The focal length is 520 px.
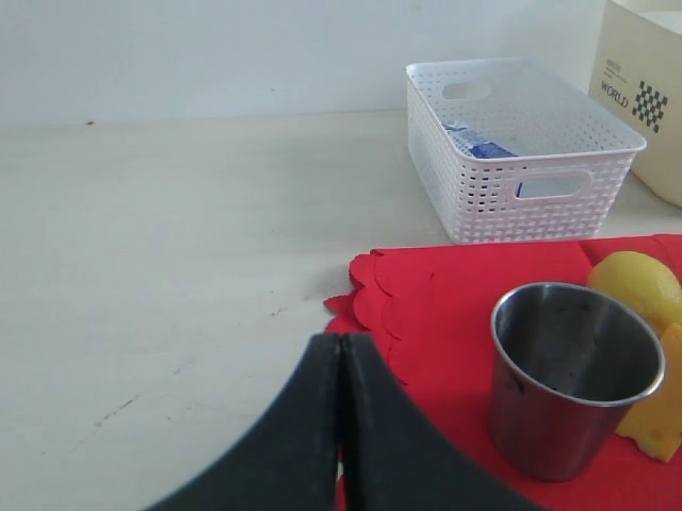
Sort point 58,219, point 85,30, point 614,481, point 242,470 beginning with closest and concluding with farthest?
point 242,470
point 614,481
point 58,219
point 85,30

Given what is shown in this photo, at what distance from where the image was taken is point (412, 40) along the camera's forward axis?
62.4 cm

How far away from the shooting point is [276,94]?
0.651 m

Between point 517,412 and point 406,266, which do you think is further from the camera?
point 406,266

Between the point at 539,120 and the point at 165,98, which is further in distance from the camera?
the point at 165,98

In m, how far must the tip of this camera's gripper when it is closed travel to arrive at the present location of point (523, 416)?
0.169

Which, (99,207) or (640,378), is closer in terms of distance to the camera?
(640,378)

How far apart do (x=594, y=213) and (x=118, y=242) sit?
39.8 centimetres

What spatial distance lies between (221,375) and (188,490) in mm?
290

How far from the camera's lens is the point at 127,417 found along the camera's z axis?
1.038 ft

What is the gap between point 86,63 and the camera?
2.010ft

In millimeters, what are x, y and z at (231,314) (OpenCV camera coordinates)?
(-78, 60, 383)

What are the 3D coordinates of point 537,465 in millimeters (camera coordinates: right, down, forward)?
(101, 119, 269)

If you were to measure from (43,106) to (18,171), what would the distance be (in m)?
0.120

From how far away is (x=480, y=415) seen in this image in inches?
12.15

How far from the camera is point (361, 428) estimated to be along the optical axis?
0.258 feet

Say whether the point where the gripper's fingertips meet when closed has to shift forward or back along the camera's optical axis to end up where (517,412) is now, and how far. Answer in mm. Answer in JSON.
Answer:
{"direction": "forward", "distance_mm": 137}

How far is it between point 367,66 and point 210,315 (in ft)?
1.272

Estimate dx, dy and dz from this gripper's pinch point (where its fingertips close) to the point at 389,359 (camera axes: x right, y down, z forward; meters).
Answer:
(0.031, 0.051, 0.223)

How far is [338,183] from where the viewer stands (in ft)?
1.730

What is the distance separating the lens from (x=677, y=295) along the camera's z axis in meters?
0.320

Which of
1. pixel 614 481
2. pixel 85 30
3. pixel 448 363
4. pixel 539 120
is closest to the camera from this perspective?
pixel 614 481

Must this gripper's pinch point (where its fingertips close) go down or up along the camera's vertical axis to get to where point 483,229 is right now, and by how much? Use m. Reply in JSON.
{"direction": "up", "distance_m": 0.034}

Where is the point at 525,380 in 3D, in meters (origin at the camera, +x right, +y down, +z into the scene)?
(0.084, 0.067, 0.238)

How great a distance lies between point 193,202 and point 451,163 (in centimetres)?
24.7

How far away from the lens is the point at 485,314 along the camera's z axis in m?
0.370

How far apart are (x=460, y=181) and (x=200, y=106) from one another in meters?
0.386
